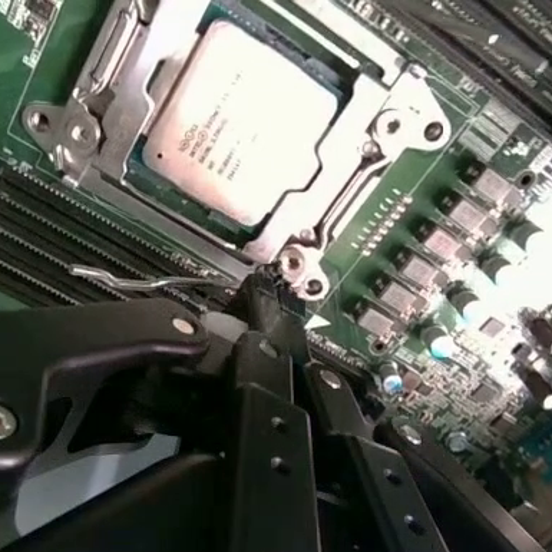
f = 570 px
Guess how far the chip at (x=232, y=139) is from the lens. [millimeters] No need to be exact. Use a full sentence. The camera is separated from the chip at (x=232, y=139) by 152 mm.
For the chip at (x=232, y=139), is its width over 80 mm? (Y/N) N
